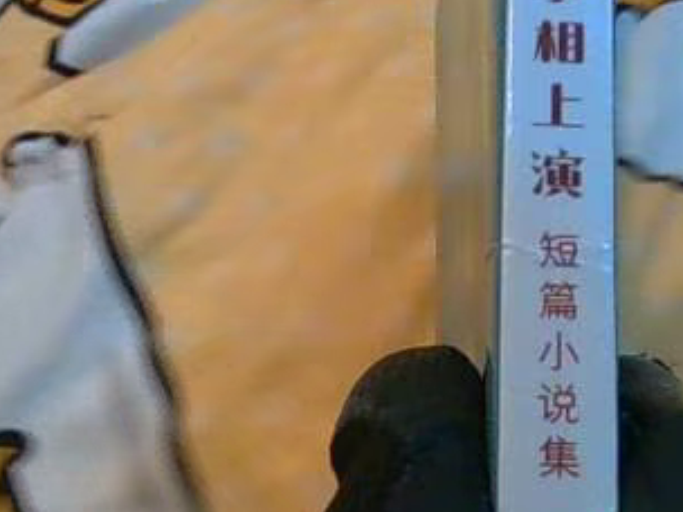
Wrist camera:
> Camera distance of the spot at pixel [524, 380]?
approx. 7.1 centimeters
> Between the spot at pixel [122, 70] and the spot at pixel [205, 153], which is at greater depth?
the spot at pixel [122, 70]
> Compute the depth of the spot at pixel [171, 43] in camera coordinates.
approx. 38.7 centimeters
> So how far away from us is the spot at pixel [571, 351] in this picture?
approx. 7.2 centimeters
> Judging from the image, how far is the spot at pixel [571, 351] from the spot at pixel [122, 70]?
approx. 35.3 centimeters
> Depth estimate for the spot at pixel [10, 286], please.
approx. 32.2 centimeters
